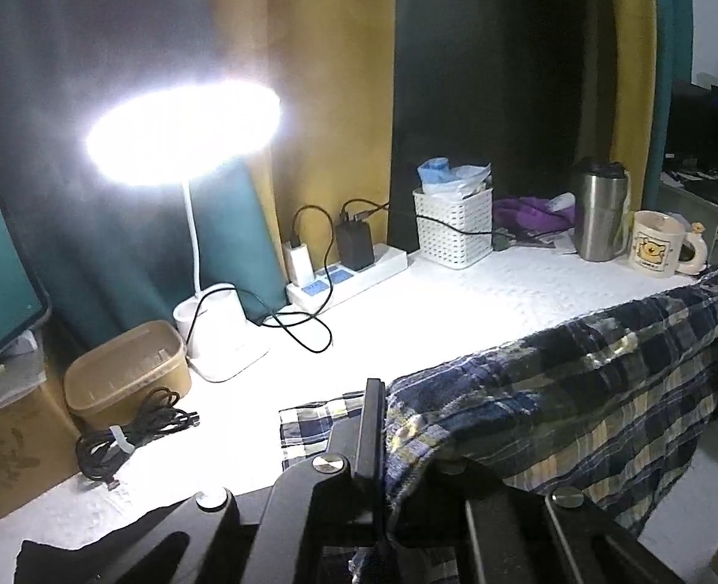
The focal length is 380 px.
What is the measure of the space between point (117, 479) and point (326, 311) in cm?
35.4

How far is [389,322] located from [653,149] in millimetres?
890

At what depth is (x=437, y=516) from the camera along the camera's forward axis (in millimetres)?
70

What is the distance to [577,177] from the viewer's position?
19.57 inches

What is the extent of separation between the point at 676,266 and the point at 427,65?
1.791ft

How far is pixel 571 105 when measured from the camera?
72.1cm

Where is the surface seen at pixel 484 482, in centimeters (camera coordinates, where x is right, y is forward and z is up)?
(2.7, 7.2, -4.2)

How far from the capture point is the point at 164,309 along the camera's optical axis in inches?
17.41

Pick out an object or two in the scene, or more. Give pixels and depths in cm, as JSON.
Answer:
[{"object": "table", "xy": [452, 307], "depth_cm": 49.2}, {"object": "lit lamp", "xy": [185, 137], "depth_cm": 25.8}]

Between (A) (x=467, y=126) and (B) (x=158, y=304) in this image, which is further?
(A) (x=467, y=126)

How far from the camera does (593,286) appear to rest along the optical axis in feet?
1.566

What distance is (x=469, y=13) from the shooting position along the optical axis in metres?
0.541

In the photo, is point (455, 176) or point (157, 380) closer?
point (157, 380)

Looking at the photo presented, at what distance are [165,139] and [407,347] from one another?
339mm

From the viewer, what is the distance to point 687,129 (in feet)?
3.083

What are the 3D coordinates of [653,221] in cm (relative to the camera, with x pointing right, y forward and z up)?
(49.9, 48.7, 12.3)

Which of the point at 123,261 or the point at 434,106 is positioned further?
the point at 434,106

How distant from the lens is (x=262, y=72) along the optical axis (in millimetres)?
328
